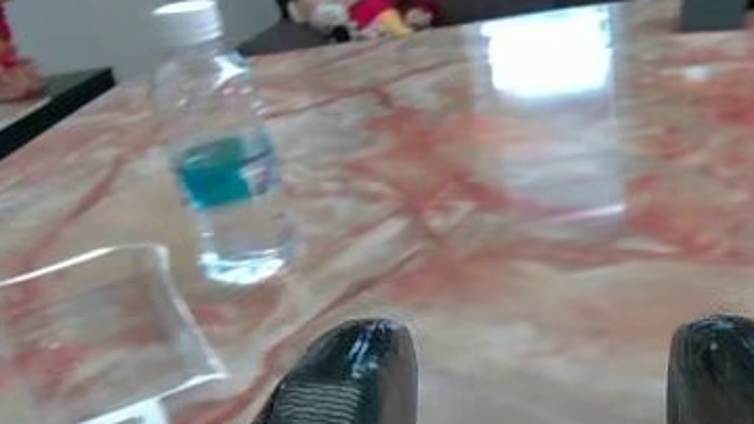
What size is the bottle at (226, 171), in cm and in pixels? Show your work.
Real size ≈ 14.1 cm
Edges: (172, 2), (261, 280)
Size in the image = √((261 − 172)² + (280 − 2)²) = 292 px
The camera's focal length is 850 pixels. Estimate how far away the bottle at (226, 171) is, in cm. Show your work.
Depth = focal length × real size / size in the image = 850 × 14.1 / 292 = 41.0 cm
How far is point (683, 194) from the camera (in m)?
0.47
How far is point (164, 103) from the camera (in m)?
0.41
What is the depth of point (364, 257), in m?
0.45
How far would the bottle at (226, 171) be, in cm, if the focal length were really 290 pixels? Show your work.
Depth = focal length × real size / size in the image = 290 × 14.1 / 292 = 14.0 cm
